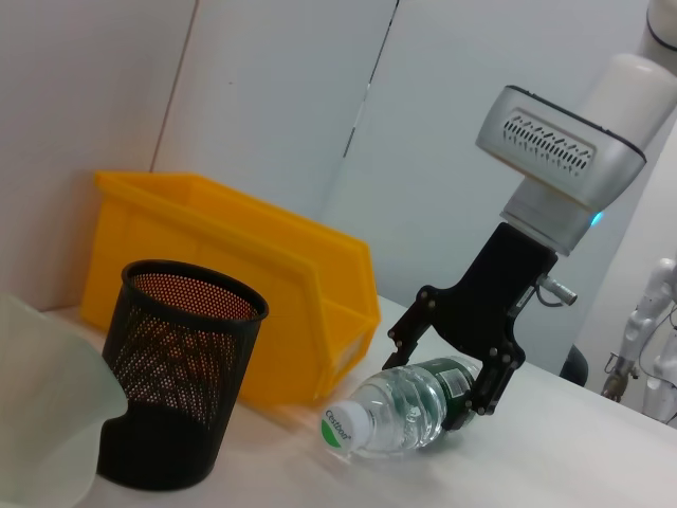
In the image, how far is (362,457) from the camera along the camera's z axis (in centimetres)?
45.6

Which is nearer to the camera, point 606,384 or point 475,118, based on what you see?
point 475,118

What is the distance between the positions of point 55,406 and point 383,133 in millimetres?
649

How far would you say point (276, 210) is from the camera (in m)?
0.574

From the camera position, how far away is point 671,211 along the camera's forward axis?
2.226 meters

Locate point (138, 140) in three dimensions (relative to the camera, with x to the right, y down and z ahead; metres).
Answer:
(-0.156, -0.094, 0.523)

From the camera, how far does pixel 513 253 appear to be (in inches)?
17.86

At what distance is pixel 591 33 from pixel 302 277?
58.1 cm

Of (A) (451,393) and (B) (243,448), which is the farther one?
(A) (451,393)

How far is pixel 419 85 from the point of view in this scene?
2.847 feet

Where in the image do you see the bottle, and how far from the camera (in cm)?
(407, 406), 45.6 cm

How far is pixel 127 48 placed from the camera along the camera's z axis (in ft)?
1.547

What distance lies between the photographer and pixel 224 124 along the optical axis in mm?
624

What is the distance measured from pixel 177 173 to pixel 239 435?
263 millimetres

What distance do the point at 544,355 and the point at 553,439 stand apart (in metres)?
0.314

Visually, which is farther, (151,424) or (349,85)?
(349,85)

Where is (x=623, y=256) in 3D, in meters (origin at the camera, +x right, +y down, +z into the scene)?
(1.022, 0.000, 2.276)

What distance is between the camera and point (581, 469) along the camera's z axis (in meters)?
0.556
